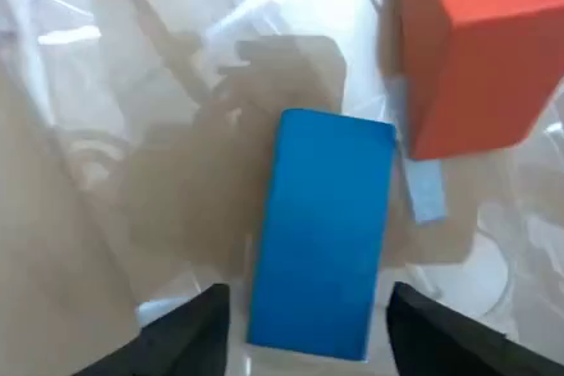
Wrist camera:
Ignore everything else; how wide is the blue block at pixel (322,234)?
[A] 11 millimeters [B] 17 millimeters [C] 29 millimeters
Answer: C
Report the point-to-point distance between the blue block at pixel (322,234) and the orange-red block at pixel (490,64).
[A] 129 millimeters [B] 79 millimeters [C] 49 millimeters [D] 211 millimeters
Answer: C
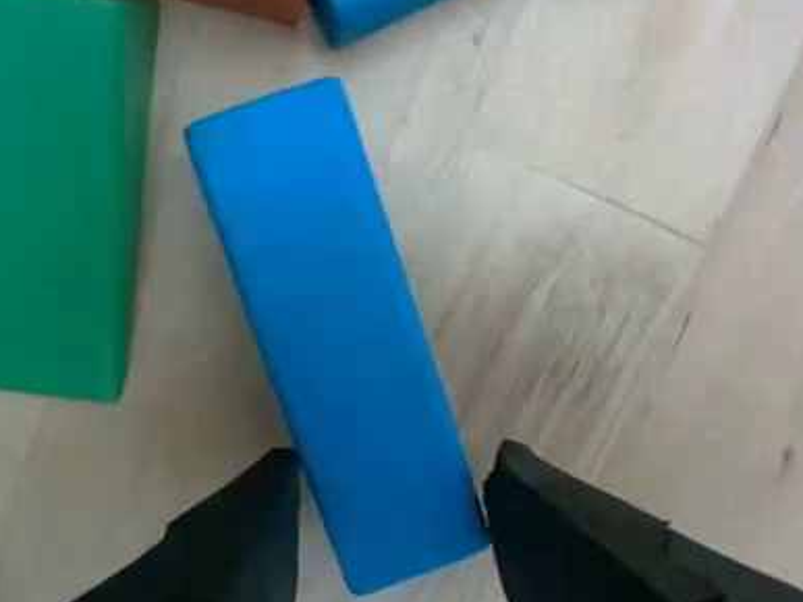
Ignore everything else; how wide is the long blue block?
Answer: 23 millimeters.
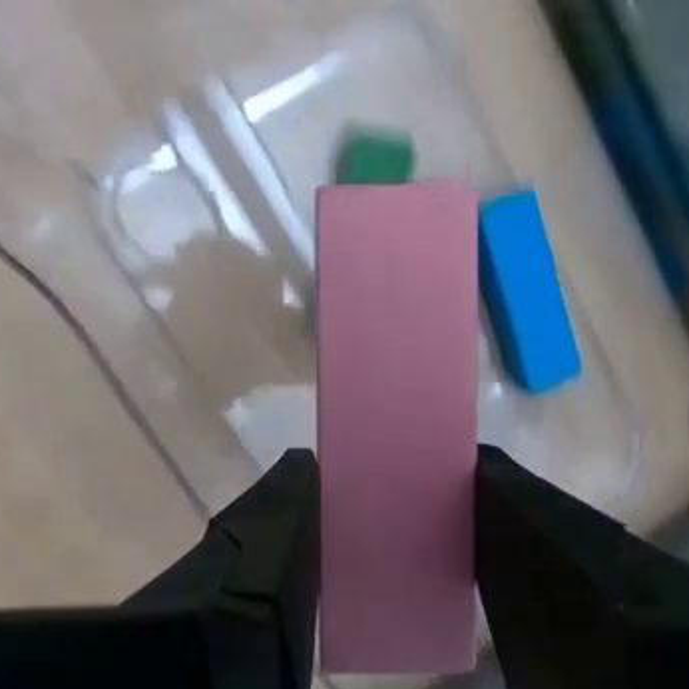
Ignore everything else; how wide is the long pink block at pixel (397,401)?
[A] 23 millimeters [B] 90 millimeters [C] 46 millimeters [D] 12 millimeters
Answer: A
